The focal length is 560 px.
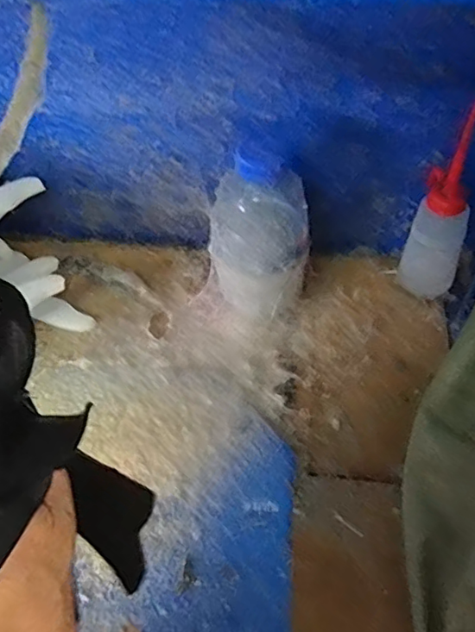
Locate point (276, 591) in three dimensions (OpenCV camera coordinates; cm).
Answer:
(2.8, 19.8, 39.4)

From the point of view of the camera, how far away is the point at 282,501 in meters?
0.433

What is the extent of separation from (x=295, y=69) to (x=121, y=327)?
28.5cm

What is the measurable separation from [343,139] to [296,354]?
7.77 inches

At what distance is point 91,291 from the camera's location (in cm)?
58.7

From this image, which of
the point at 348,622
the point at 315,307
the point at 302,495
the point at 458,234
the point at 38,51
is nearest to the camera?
the point at 38,51

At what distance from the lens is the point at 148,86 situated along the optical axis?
480mm

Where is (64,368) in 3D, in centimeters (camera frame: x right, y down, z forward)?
(-16.5, 5.0, 52.7)

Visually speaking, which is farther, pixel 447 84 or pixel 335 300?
pixel 335 300

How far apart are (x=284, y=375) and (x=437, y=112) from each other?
0.837 feet

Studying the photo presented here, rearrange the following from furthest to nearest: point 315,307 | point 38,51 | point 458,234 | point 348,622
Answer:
point 315,307 > point 458,234 > point 348,622 > point 38,51

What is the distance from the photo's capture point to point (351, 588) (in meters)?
0.392

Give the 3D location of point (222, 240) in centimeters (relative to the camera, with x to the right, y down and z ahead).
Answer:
(-1.3, -6.5, 48.1)

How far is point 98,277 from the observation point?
594mm

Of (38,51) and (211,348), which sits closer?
(38,51)

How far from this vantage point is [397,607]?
0.382 m

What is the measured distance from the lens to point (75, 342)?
54.6 cm

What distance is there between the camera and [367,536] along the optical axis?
0.414m

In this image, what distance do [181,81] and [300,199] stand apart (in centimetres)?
14.1

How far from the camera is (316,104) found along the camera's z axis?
47.3 centimetres

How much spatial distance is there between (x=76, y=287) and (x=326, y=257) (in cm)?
26.8

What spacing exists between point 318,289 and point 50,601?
39.1 centimetres

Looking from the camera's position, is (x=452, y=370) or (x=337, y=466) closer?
(x=452, y=370)
